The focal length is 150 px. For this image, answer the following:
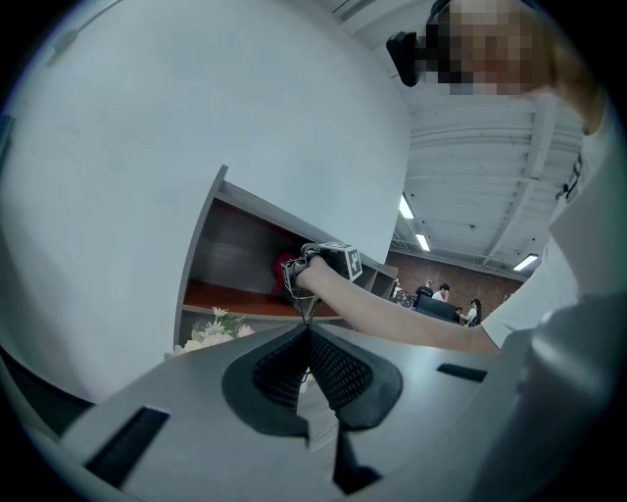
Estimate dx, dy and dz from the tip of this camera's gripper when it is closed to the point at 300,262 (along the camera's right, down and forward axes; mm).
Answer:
(-34, -30, 190)

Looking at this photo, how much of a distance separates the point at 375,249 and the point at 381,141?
2.124 ft

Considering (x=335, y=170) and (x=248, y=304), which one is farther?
(x=335, y=170)

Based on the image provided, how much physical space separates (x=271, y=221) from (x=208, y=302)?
220 mm

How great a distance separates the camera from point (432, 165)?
1.54 m

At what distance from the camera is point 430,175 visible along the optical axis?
168.5cm

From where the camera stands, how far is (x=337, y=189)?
1.843 ft

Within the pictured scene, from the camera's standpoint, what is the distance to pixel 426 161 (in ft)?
5.03

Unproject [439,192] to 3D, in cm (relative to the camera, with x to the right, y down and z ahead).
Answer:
(214.7, -99.4, 196.6)

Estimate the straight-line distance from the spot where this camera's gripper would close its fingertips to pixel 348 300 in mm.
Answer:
125

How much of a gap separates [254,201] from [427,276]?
6054mm

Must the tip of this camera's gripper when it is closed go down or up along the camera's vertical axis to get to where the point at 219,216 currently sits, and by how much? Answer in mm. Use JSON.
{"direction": "up", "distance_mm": 143}

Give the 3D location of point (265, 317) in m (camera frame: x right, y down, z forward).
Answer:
(-0.114, 0.157, 0.323)

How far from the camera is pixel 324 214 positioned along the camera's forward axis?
54.4cm

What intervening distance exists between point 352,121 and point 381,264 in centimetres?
78.1

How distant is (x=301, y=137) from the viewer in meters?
0.42

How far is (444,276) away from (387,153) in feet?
17.84

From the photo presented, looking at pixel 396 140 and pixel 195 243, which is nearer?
pixel 195 243

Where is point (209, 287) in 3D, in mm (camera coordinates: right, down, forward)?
(-266, 95, 328)

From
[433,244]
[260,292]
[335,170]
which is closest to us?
[260,292]

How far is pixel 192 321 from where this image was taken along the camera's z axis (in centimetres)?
31.3

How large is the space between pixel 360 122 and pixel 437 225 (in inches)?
143.86

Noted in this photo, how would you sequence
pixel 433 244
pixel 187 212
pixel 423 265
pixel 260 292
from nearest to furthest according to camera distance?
pixel 187 212 → pixel 260 292 → pixel 433 244 → pixel 423 265

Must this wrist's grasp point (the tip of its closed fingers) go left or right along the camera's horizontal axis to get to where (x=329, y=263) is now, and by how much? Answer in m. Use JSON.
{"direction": "right", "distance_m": 0.027}

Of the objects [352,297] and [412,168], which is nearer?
[352,297]

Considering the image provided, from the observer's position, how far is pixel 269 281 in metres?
0.46

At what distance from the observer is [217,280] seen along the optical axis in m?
0.36
